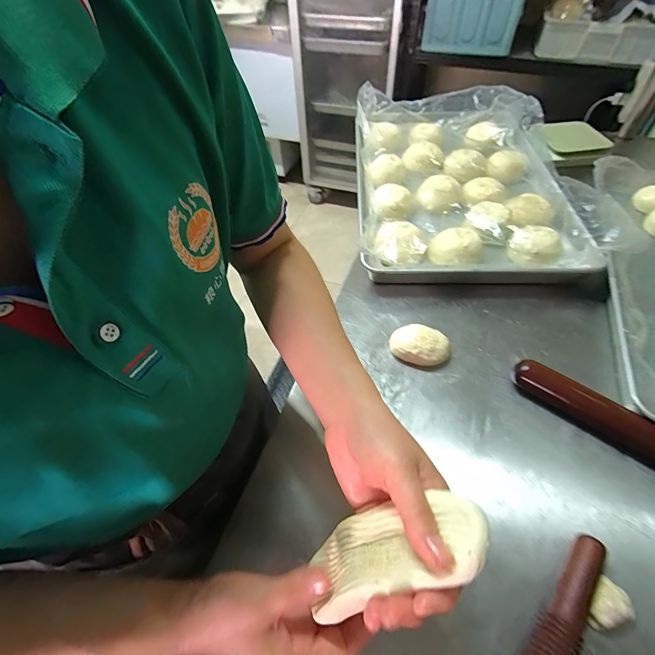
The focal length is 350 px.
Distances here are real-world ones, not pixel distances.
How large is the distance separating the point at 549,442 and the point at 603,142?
724 millimetres

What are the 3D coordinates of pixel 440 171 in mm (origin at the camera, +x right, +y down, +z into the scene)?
(252, -348, 778)

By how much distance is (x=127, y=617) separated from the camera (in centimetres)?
25.2

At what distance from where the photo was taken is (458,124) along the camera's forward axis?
90.1cm

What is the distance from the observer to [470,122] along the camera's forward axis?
36.00 inches

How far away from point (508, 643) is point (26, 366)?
45.1cm

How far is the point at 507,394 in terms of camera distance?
1.590ft

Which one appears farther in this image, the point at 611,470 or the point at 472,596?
the point at 611,470

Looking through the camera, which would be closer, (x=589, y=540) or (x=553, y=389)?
(x=589, y=540)

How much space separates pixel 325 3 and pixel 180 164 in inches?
73.98

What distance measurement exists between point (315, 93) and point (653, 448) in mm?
1958

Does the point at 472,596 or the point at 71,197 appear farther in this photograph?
the point at 472,596

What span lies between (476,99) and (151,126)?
101.3 centimetres

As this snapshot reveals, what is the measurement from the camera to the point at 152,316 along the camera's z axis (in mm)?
197

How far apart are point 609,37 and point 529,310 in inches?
57.11

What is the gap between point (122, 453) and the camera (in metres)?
0.212

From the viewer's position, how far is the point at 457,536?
197 millimetres

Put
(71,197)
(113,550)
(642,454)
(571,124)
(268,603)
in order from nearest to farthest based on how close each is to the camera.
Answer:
1. (71,197)
2. (268,603)
3. (113,550)
4. (642,454)
5. (571,124)

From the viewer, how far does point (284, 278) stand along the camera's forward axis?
34.6cm

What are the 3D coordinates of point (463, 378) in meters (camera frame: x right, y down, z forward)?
(0.196, 0.074, 0.502)

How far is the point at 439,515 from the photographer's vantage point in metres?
0.208

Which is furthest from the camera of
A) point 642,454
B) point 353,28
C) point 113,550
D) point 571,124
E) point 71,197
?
point 353,28

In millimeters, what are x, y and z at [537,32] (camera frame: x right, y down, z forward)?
(901, -1262, 1496)
